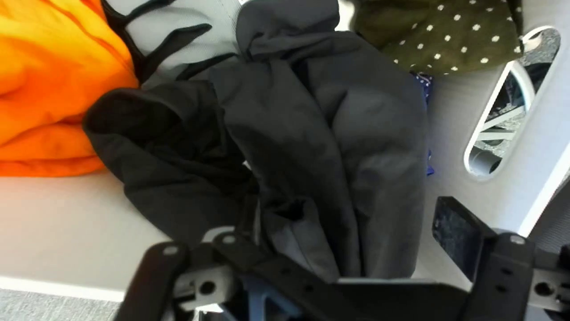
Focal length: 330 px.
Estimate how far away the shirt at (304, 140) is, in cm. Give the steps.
Actual size ≈ 21.3 cm
Edges: (90, 140), (426, 140)
Apparent size = 426 - 90 = 336 px
Depth = focal length · actual size / apparent size = 330 · 21.3 / 336 = 20.9 cm
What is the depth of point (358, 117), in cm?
19.3
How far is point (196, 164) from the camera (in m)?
0.23
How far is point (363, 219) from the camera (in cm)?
19.0
